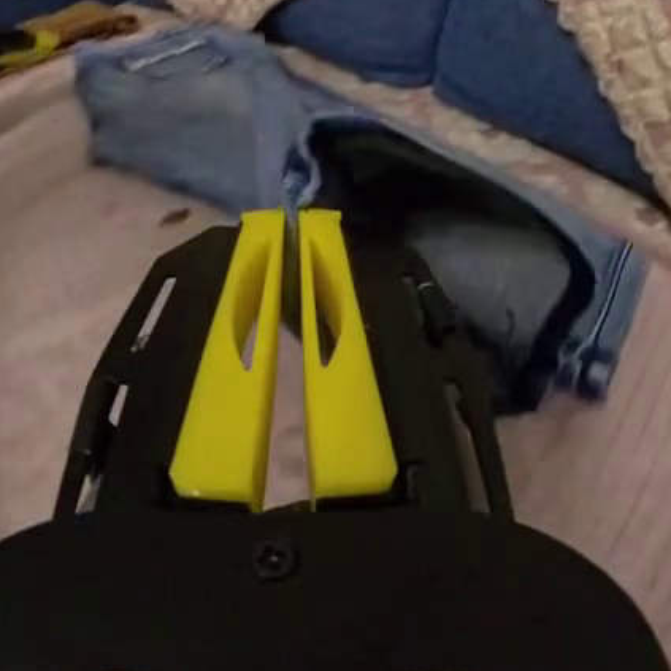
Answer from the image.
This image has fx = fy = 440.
Estimate depth: the spot at <651, 475>. Round it. Answer: approx. 30 cm
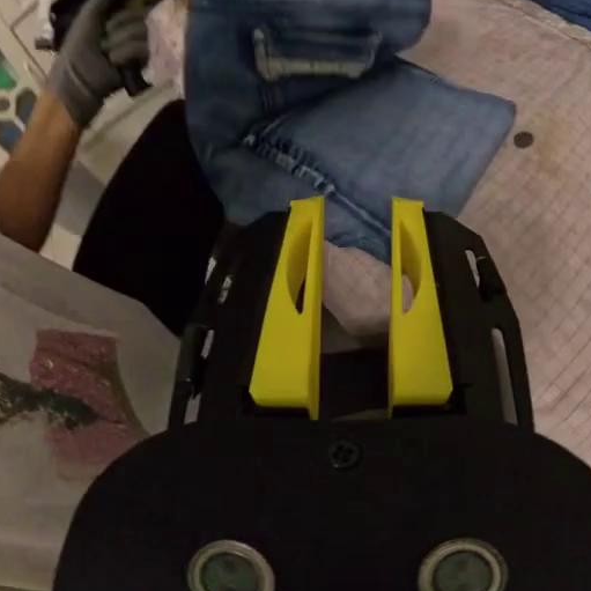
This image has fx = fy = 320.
Estimate depth: the spot at <525, 216>. Round it. Answer: approx. 32 cm
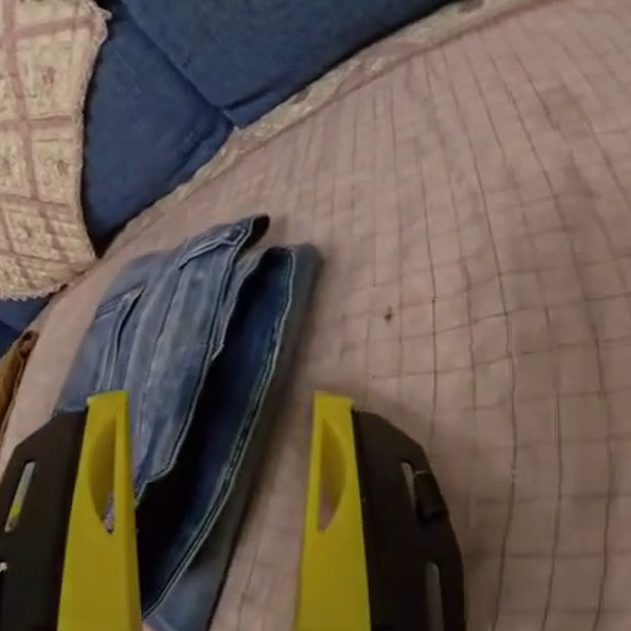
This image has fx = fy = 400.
Estimate depth: the spot at <309, 370>. Round it. Answer: approx. 27 cm
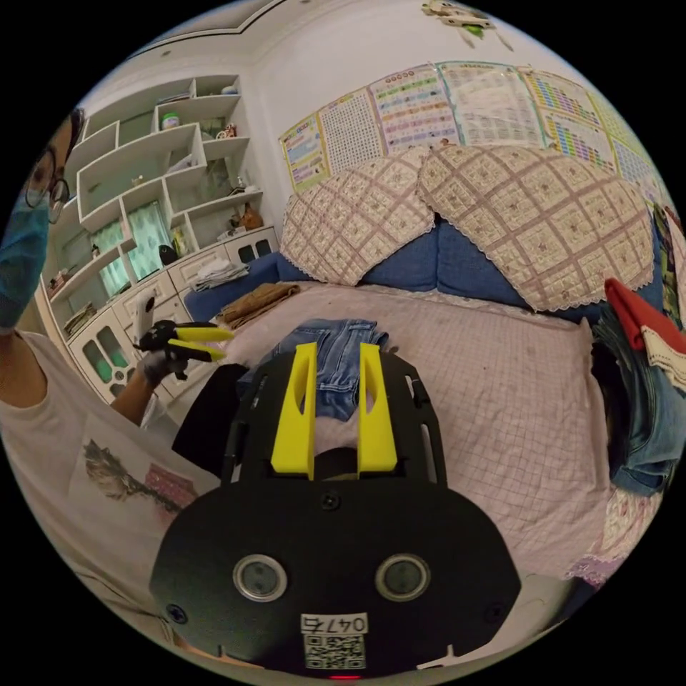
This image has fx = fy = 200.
Estimate depth: the spot at <489, 311>. Round it. Answer: approx. 66 cm
